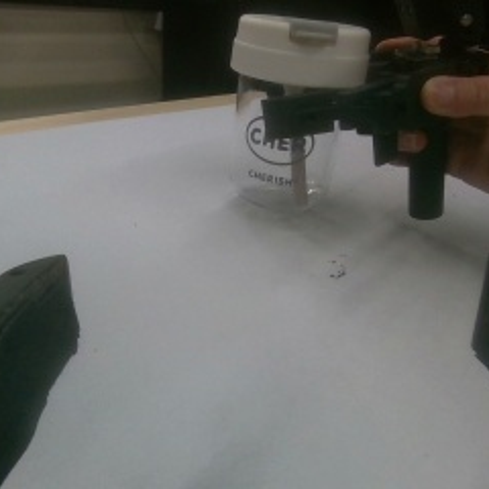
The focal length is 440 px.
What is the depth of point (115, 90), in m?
1.768
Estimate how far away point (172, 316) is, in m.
0.210
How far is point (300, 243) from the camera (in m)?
0.284
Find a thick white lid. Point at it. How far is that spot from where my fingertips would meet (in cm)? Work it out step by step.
Where the fingertips would meet: at (270, 270), depth ≈ 11.2 cm
Thick white lid: at (292, 51), depth ≈ 24.2 cm
Ahead = object depth − fingertip depth = 24.2 − 11.2 = 13.0 cm
Right of the fingertips ≈ 2.5 cm
Down from the fingertips ≈ -11.2 cm
Straight-line distance = √(ahead² + right² + down²) = √(13.0² + 2.5² + (-11.2)²) = 17.3 cm
